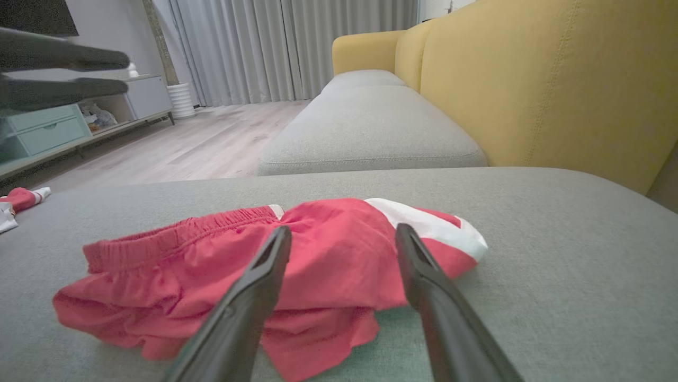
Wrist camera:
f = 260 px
[request] What is the distance between the camera and the yellow upholstered backrest seen at [555, 80]?
[reply] About 17.2 inches.
[request] In this picture, how far from the camera is the spot at [103, 159]?
[reply] About 74.2 inches.
[request] Using depth, how far is the yellow upholstered backrest seen at [555, 80] from the spot at [549, 70]?
[reply] About 0.8 inches.
[request] Let me know how far beyond the spot at [581, 261] the spot at [86, 108] sits along the viewing direction.
[reply] About 71.5 inches.
[request] depth from camera for the spot at [313, 40]
[reply] About 124.0 inches.
[request] Checking: how far is the spot at [549, 70] from my camera right now?
[reply] About 17.3 inches.
[request] Looking at this photo, what's the depth of the spot at [231, 63]?
[reply] About 131.3 inches.
[request] distance from camera to the spot at [174, 200]?
[reply] About 14.4 inches.
